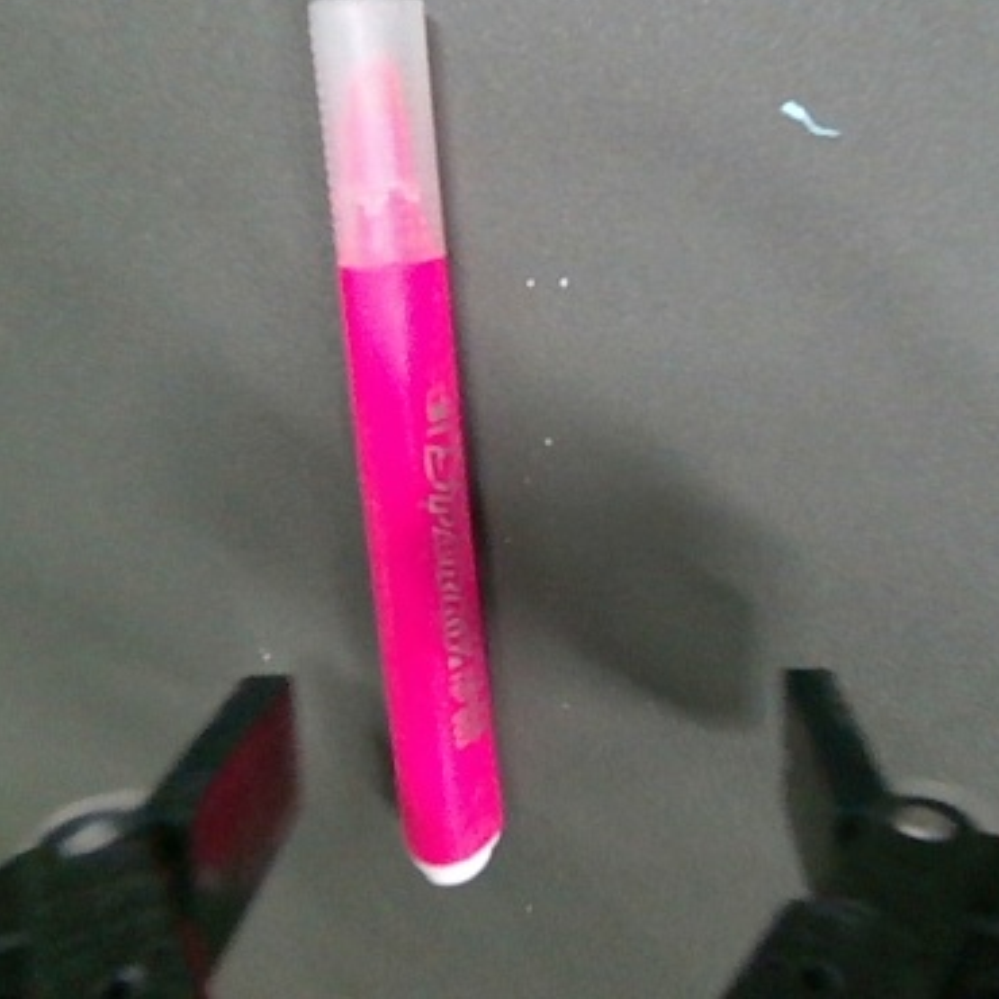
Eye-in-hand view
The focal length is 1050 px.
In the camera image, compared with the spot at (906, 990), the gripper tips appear higher.
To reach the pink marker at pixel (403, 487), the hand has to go left.
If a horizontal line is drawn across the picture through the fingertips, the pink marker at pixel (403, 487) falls above it.
